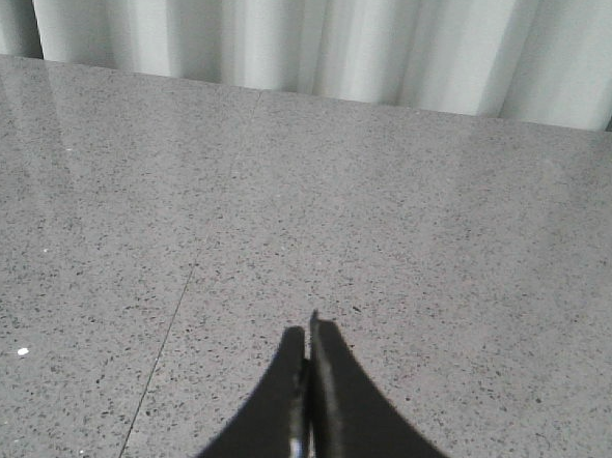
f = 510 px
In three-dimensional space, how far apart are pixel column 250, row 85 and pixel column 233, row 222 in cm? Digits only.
28.9

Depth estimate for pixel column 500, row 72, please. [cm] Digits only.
63.5

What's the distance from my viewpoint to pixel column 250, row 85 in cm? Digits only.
65.3

